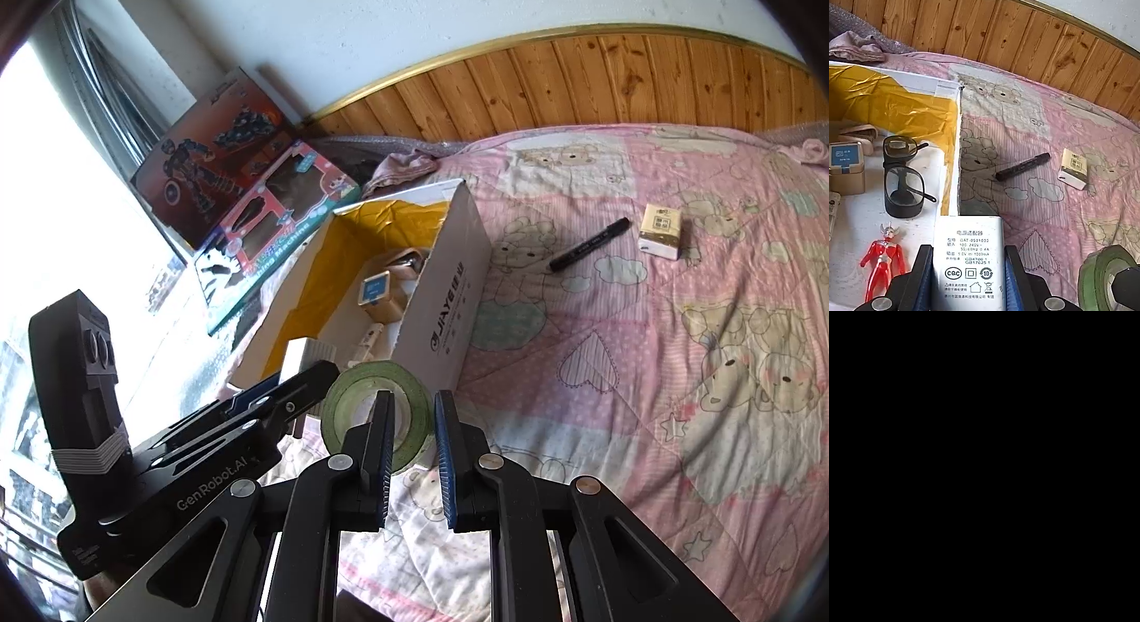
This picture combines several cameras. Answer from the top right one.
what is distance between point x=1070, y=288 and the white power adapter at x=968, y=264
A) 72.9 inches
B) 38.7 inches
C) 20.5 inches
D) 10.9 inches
D
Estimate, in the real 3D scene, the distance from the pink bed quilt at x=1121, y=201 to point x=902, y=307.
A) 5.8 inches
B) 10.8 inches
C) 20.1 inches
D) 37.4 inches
C
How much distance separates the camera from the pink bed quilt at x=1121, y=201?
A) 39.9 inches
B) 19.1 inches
B
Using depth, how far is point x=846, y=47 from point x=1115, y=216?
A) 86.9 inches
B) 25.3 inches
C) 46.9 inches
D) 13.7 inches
B
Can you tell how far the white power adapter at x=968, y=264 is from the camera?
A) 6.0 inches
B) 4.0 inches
B
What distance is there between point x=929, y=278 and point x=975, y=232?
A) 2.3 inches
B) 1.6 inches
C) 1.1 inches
C
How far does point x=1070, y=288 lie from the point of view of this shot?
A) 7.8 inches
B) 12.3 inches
B
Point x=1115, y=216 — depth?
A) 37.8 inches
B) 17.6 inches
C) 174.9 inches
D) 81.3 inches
B
